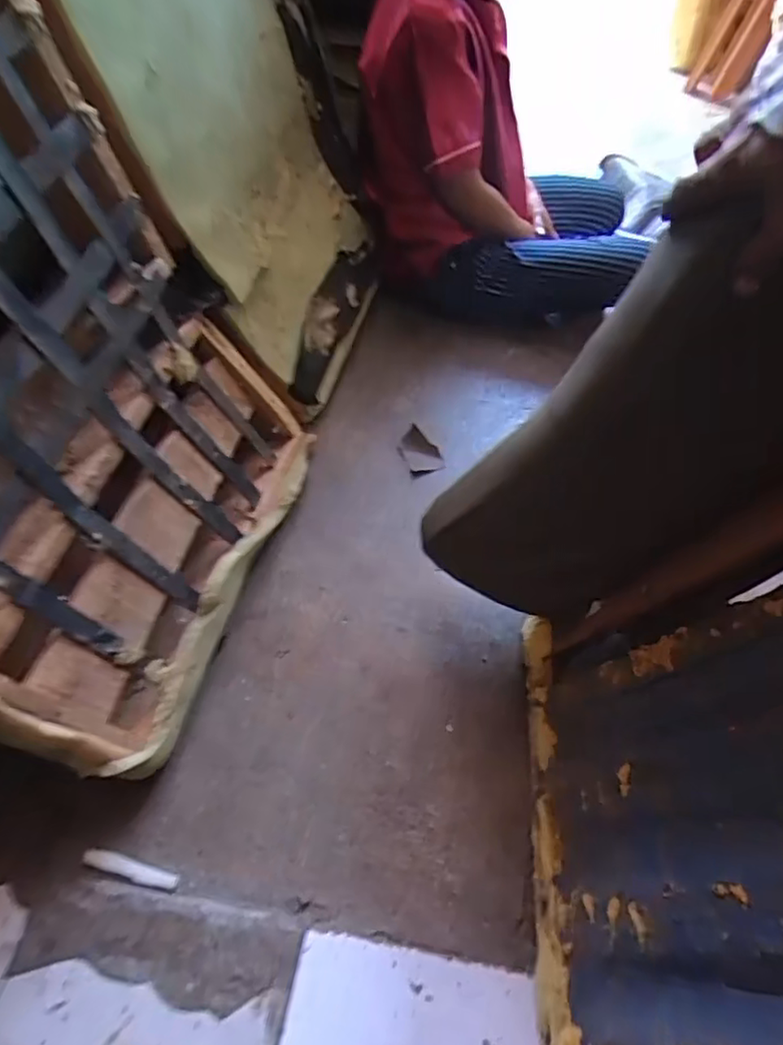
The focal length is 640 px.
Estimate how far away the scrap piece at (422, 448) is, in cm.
108.6
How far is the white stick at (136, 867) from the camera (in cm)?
74.4
